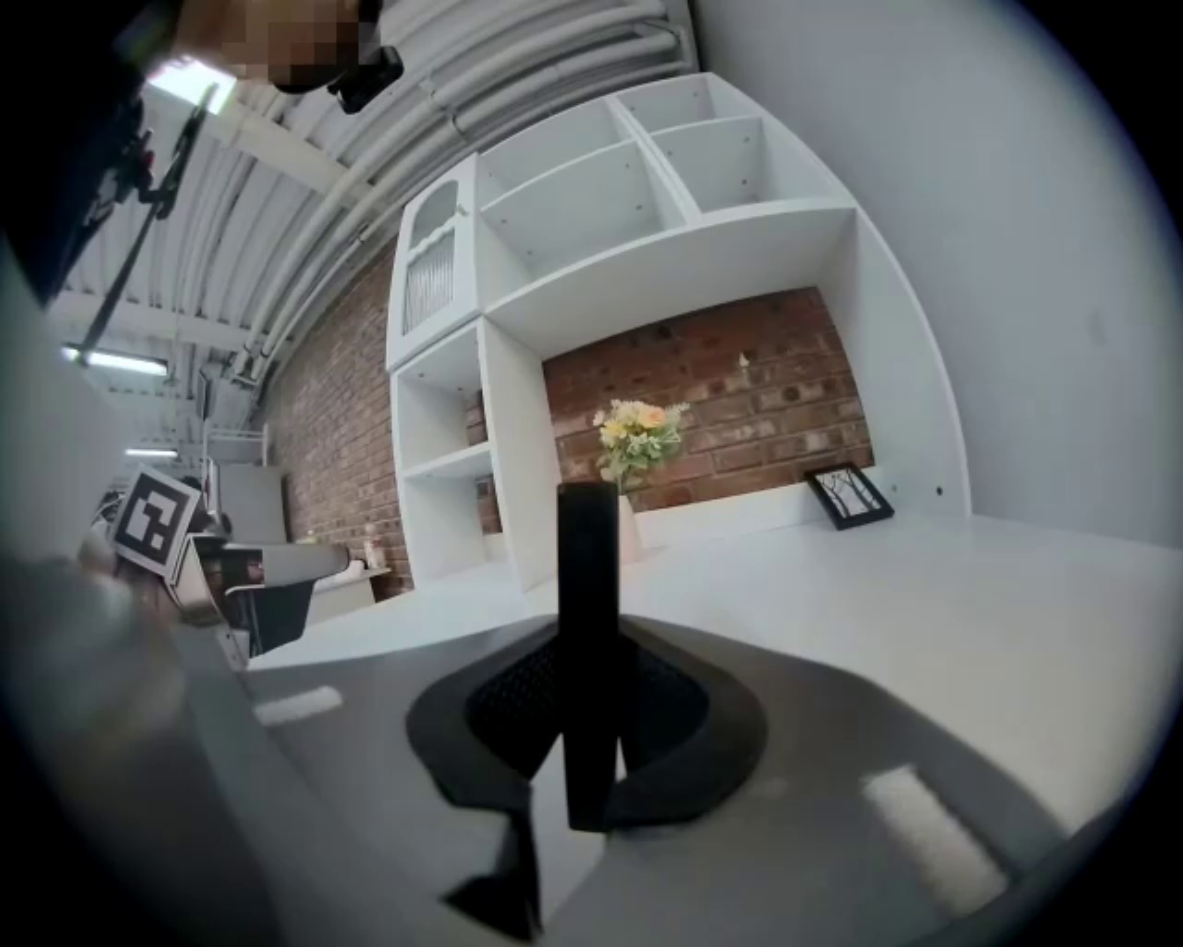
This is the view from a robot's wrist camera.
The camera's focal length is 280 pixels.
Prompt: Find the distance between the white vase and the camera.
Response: approximately 48.6 centimeters

